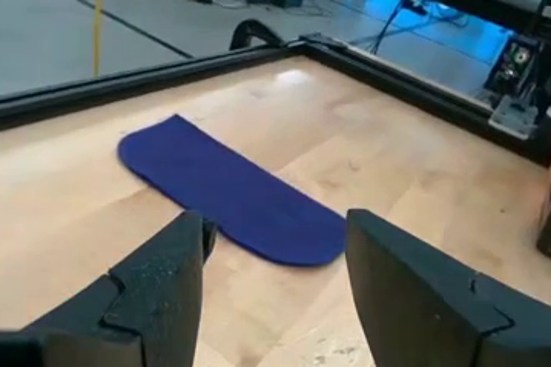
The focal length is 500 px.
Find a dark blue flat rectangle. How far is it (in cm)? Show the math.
Position in the image: (230, 189)
Endpoints: (132, 133), (336, 258)
Apparent size = √((336 − 132)² + (258 − 133)²) = 239 px
True size ≈ 19.1 cm
Depth = focal length × true size ÷ apparent size = 500 × 19.1 ÷ 239 = 40.0 cm
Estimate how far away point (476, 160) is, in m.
0.572
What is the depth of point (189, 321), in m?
0.086
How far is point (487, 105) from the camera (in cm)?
71.8
